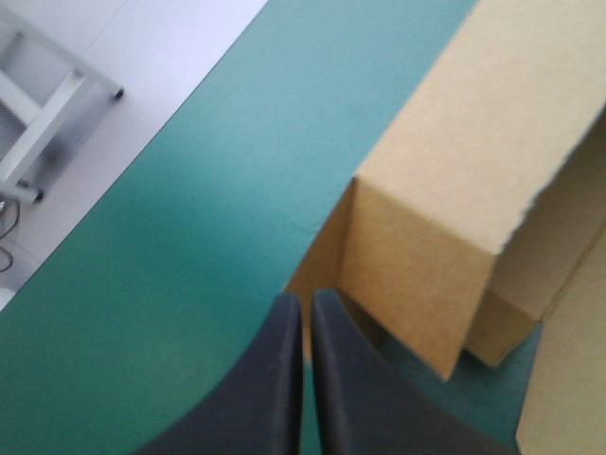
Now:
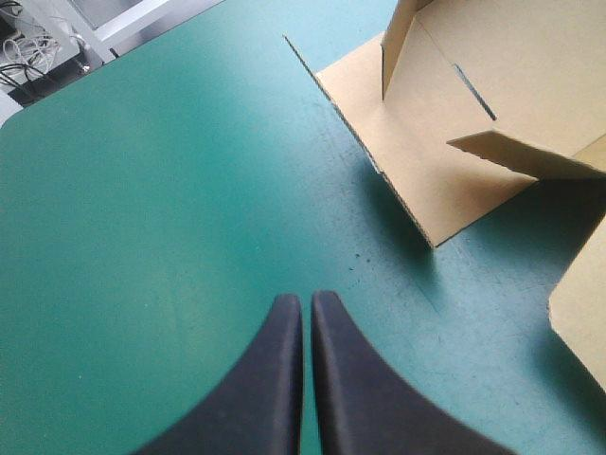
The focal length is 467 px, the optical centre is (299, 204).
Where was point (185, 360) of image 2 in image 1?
out of view
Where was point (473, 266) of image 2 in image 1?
hidden
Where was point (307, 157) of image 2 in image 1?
hidden
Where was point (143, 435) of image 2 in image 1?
out of view
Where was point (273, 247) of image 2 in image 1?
out of view
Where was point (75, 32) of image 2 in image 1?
out of view
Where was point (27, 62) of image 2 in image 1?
out of view
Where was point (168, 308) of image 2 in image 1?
out of view
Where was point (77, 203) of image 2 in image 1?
out of view
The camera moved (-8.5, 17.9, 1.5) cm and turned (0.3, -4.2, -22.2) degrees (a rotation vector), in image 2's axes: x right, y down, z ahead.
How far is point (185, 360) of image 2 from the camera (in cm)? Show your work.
Same point in image 1: out of view, so can't triangulate
Estimated depth ≈ 40.1 cm
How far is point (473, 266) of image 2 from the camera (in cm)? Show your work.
Same point in image 1: hidden, so can't triangulate
Estimated depth ≈ 36.7 cm
